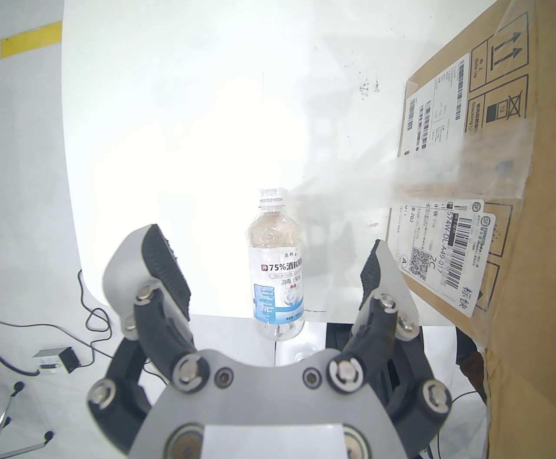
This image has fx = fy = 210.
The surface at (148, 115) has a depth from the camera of 0.26 m.
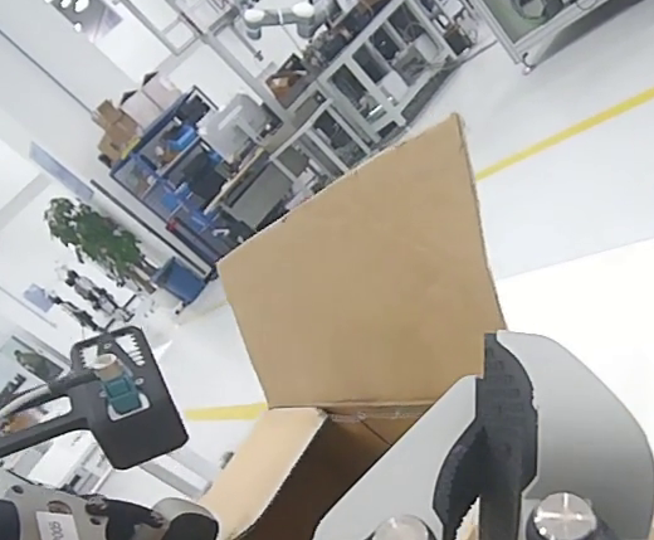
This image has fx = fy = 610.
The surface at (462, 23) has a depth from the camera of 5.01 m.
